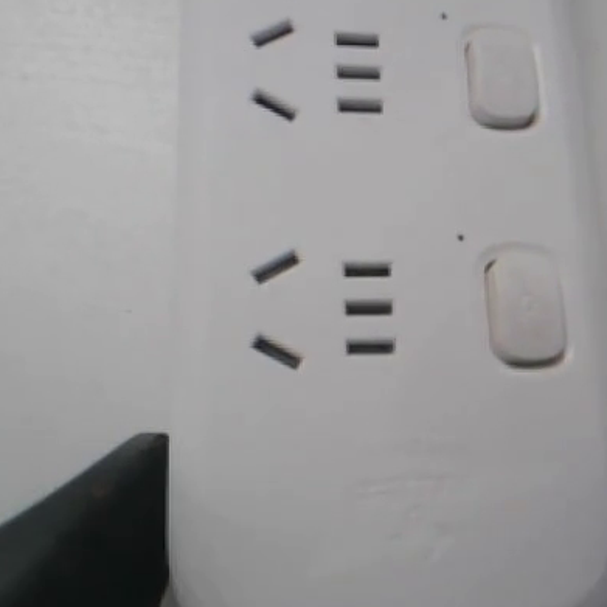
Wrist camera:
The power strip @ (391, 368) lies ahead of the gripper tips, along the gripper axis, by 0.3 in.
